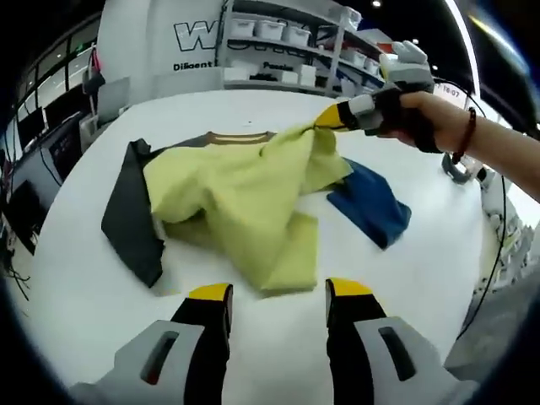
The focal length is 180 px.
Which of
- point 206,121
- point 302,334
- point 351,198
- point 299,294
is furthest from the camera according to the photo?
point 206,121

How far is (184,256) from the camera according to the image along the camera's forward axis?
0.487 feet

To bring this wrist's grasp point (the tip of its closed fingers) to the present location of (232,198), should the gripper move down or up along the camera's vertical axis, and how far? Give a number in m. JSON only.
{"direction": "up", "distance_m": 0.053}

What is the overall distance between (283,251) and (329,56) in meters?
2.633

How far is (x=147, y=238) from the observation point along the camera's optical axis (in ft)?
0.445

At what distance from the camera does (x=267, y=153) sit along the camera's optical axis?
20.2 centimetres

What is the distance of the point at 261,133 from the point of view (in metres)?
0.367

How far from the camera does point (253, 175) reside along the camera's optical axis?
0.173 m

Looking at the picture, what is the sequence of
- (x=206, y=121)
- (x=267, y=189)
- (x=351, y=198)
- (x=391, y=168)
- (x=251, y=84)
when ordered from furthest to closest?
(x=251, y=84)
(x=206, y=121)
(x=391, y=168)
(x=351, y=198)
(x=267, y=189)

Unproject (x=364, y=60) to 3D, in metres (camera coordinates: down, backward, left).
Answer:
(-2.286, -1.921, -1.455)

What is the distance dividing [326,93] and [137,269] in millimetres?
2720

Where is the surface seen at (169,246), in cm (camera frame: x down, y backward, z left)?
(4.4, -15.2, 10.4)

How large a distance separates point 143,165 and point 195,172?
0.449ft

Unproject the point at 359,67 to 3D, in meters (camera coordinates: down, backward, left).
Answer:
(-2.090, -1.964, -1.326)

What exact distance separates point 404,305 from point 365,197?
16.1 cm

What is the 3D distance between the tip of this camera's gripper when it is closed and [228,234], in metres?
0.047

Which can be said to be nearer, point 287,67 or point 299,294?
point 299,294

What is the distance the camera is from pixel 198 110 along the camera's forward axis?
490mm

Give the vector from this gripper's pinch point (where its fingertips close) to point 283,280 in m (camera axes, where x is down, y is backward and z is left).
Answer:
(0.016, -0.018, -0.011)

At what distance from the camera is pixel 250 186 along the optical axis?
0.165 metres

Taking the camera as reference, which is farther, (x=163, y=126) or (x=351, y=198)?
(x=163, y=126)

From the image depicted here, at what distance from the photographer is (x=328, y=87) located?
206.2 centimetres

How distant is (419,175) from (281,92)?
86.2 centimetres

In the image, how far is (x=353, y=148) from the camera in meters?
0.397

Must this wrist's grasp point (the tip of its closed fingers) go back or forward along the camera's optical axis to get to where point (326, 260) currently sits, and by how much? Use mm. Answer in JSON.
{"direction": "forward", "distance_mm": 43}

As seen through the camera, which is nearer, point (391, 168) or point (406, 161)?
point (391, 168)

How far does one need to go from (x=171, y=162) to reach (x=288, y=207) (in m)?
0.165
